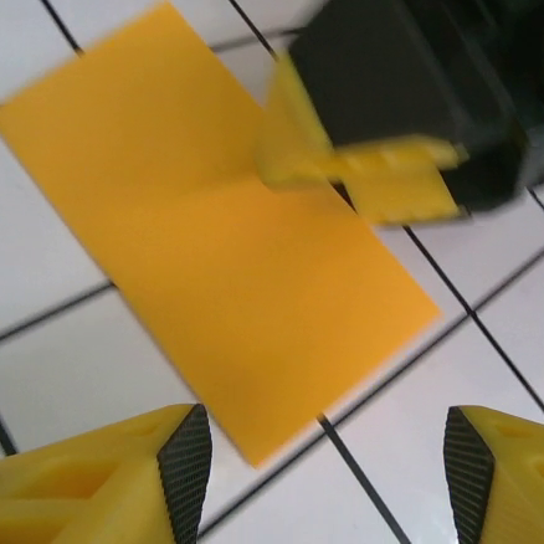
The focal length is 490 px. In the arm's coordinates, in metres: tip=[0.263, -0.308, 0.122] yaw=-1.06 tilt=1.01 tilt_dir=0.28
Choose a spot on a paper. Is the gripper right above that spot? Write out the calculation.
Paper: at (199, 234)
Spot straight below the gripper: (224, 472)
Gap right in the image ≈ -0.022 m
Gap up in the image ≈ 0.093 m
Image right, in the arm's axes = (cos(yaw), sin(yaw)) = (cos(-1.06), sin(-1.06)) = (0.489, -0.872)
Image up, in the arm's axes = (-sin(yaw), cos(yaw)) = (0.872, 0.489)
Move = gap right · image right + gap up · image up = -0.022 · (0.489, -0.872) + 0.093 · (0.872, 0.489) = (0.070, 0.065) m
New position = tip + move = (0.263, -0.308) + (0.070, 0.065) = (0.333, -0.243) m
Length of the move = √(0.070² + 0.065²) = 0.096 m
Lined up (within 0.02 m)? 0.096 ≥ 0.02, so no
